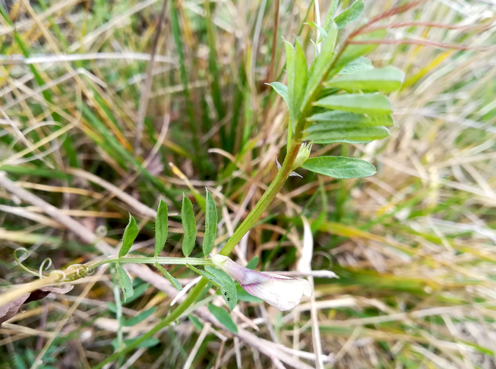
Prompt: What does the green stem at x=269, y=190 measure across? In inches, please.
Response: 0.1 inches, roughly.

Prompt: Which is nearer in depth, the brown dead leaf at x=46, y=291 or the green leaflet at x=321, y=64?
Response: That's the green leaflet.

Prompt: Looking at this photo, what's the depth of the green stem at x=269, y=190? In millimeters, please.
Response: It's roughly 85 millimeters from the lens.

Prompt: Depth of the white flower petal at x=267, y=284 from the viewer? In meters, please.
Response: Approximately 0.085 meters.

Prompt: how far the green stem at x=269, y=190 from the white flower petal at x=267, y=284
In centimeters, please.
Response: Estimated: 2.1 centimeters.

